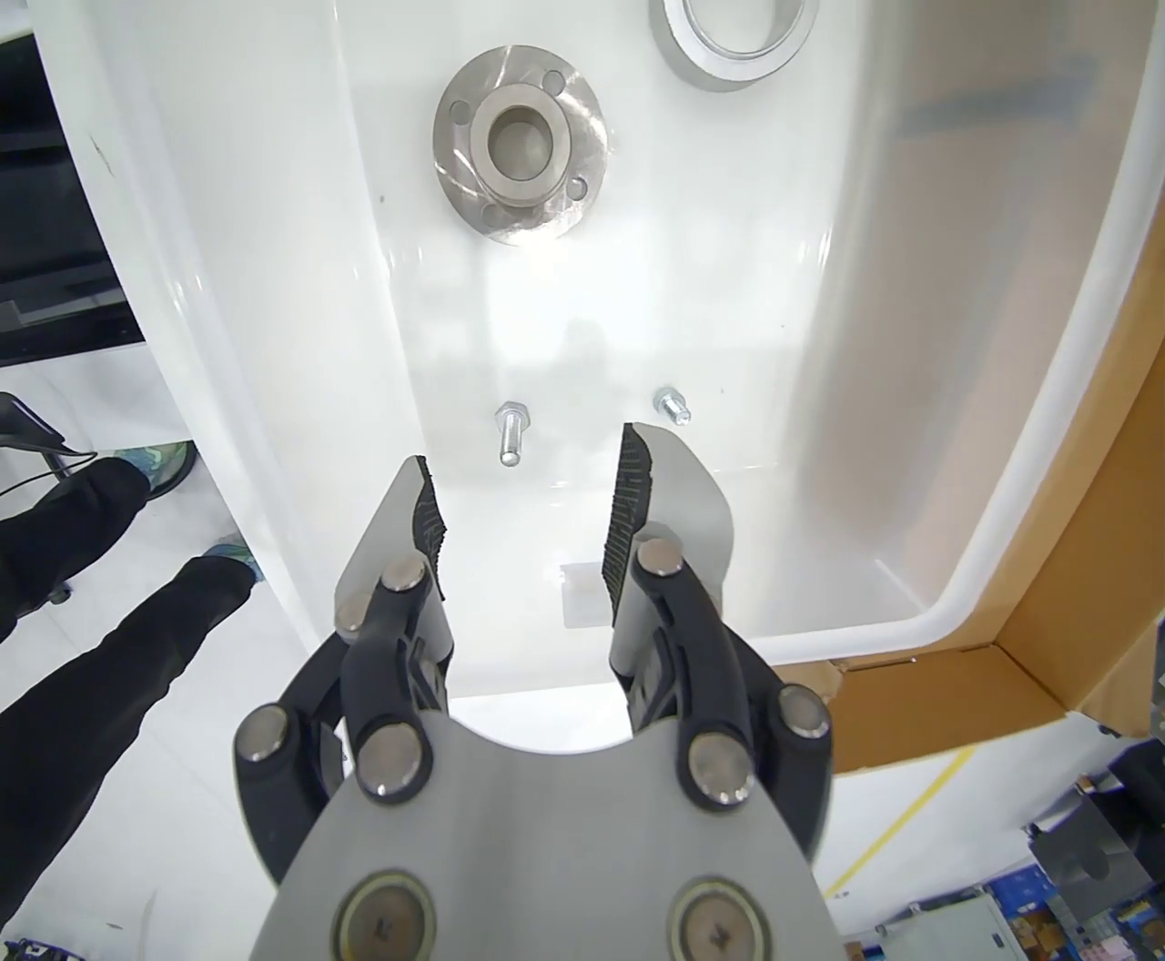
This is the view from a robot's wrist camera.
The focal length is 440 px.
<question>I'm curious how wide the round flange at column 520, row 131 is. [millimetres] No need to be exact. Digits only.</question>
<answer>56</answer>
<question>What's the distance to the bolt at column 511, row 419 from the camera position (millimetres)? No need to be exact. Digits only.</question>
<answer>187</answer>
<question>what is distance of the round flange at column 520, row 131 to the camera
[millimetres] No need to be exact. Digits only.</question>
<answer>127</answer>
